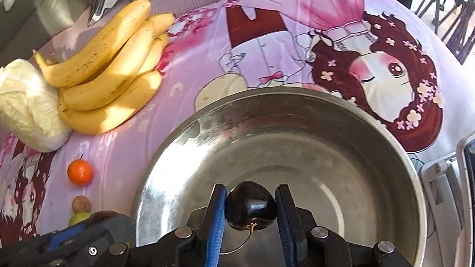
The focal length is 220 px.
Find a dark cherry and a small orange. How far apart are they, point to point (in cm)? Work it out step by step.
Dark cherry: at (249, 202), depth ≈ 11.0 cm
Small orange: at (81, 171), depth ≈ 21.3 cm
Offset across the image ≈ 20.7 cm
Depth offset = 21.3 − 11.0 = 10.3 cm
Straight-line distance = √(offset across the image² + depth offset²) = √(20.7² + 10.3²) = 23.1 cm
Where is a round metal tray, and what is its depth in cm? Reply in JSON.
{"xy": [345, 170], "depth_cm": 17.7}
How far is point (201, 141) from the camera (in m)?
0.20
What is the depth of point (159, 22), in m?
0.26
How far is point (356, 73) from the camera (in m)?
0.21
